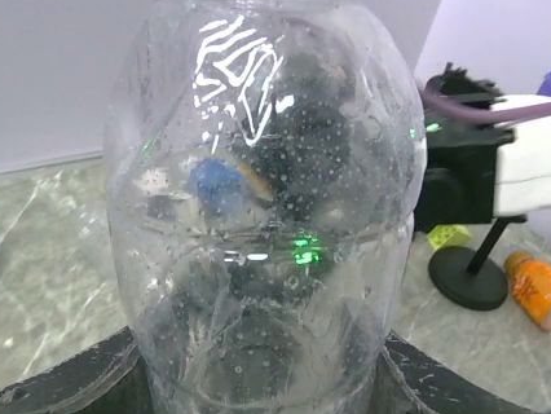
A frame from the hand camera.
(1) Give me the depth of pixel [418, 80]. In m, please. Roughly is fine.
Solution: About 1.03 metres.
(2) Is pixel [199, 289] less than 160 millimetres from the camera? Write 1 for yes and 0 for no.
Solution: 1
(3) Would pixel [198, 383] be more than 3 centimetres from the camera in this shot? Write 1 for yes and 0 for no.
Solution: 1
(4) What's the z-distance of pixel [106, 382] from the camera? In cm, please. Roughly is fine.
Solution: Around 8 centimetres.
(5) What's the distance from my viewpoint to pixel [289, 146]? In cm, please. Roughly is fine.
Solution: Roughly 7 centimetres from the viewpoint.
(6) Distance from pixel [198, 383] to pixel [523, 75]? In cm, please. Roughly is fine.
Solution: Just about 91 centimetres.
